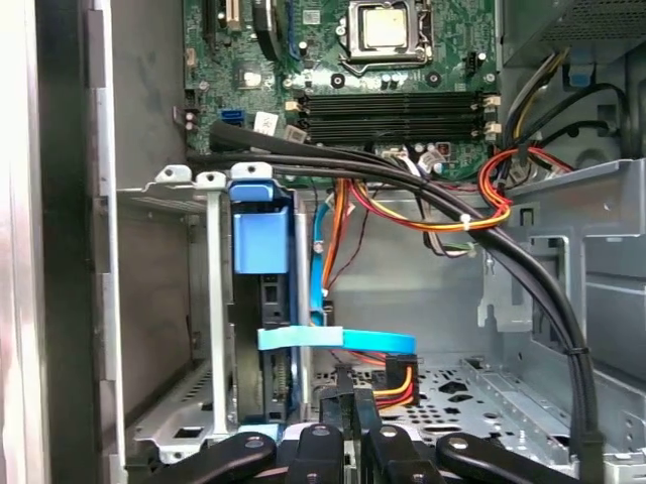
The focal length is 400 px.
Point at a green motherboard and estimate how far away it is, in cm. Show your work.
Pixel: (229, 73)
Edge pixels: (185, 76), (495, 71)
Size in the image = sqrt((495 - 185)^2 + (76 - 71)^2) = 310 px
Actual size ≈ 24.4 cm
Distance from the camera = focal length * actual size / size in the image = 400 * 24.4 / 310 = 31.5 cm
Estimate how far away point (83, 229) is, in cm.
15.7
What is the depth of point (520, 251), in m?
0.218
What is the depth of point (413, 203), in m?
0.328
